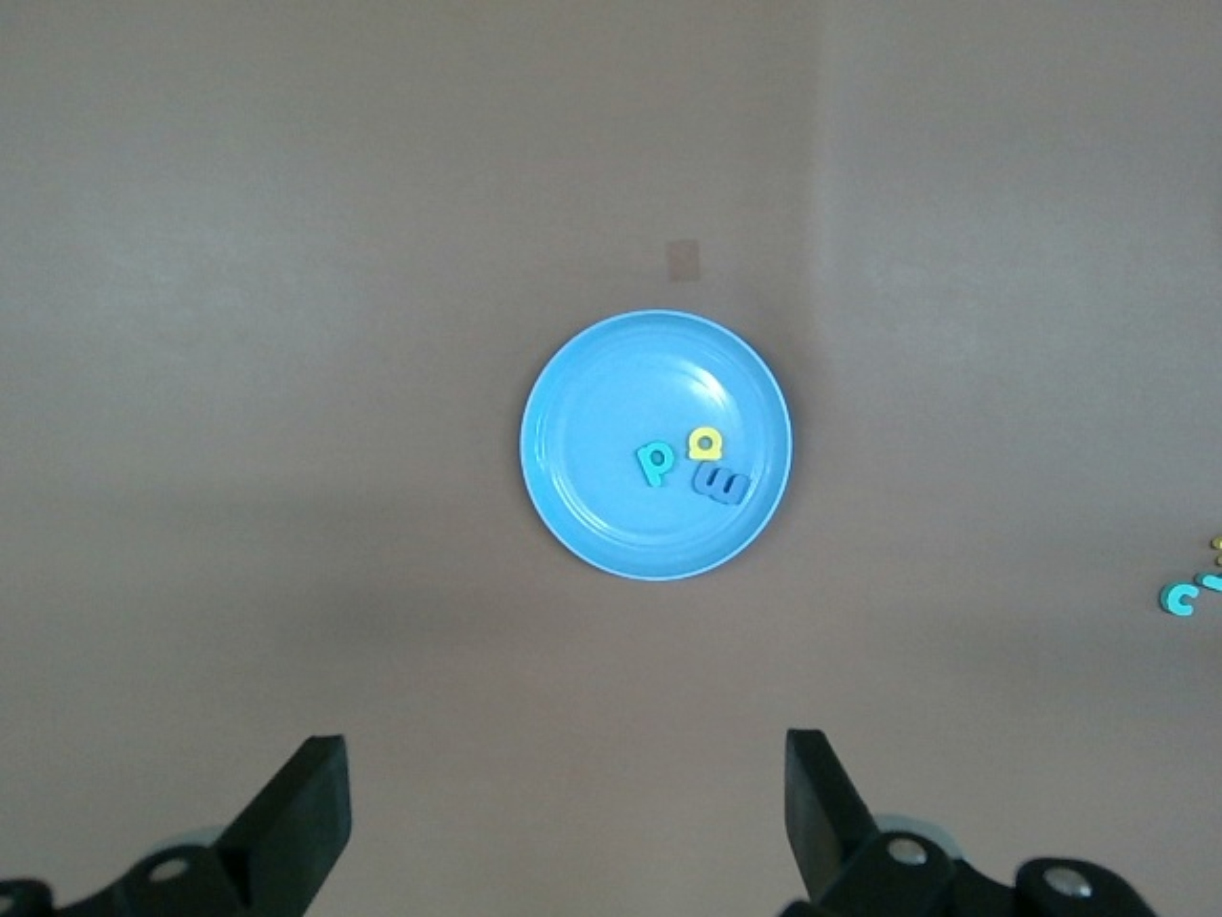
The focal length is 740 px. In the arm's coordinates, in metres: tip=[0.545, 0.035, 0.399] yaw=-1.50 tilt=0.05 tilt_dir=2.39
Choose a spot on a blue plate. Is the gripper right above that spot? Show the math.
Blue plate: at (638, 495)
Spot straight below the gripper: (623, 484)
Error right in the image ≈ 0.011 m
Error up in the image ≈ -0.009 m
Image right, in the arm's axes = (cos(yaw), sin(yaw)) = (cos(-1.50), sin(-1.50)) = (0.071, -0.997)
Image up, in the arm's axes = (-sin(yaw), cos(yaw)) = (0.997, 0.071)
Move = error right * image right + error up * image up = 0.011 * (0.071, -0.997) + (-0.009) * (0.997, 0.071) = (-0.008, -0.012) m
Target = tip + move = (0.545, 0.035) + (-0.008, -0.012) = (0.537, 0.023) m
Length of the move = sqrt((-0.008)^2 + (-0.012)^2) = 0.014 m
Lined up (within 0.02 m)? 0.014 < 0.02, so yes
